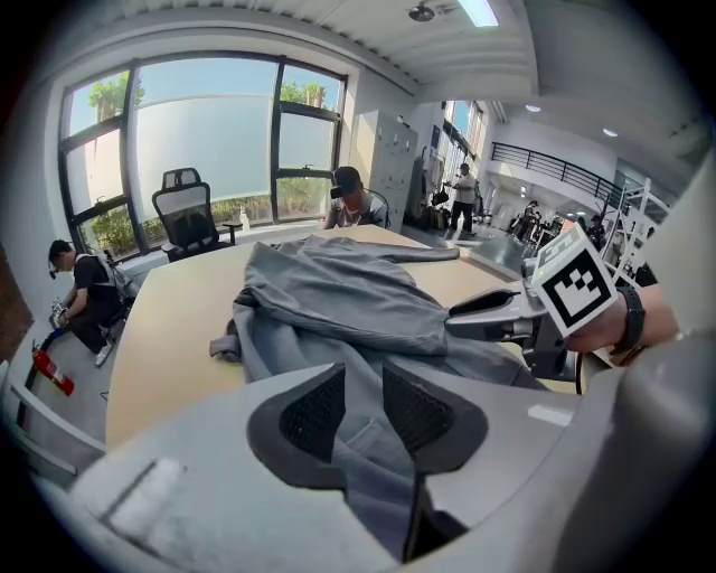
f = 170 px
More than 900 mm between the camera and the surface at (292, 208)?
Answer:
yes
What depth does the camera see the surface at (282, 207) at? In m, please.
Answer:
1.999 m
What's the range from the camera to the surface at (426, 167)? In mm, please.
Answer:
2499 mm
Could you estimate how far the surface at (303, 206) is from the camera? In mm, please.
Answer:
2195 mm
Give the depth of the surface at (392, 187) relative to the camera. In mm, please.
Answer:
2055 mm
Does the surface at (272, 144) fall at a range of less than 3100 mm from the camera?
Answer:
yes
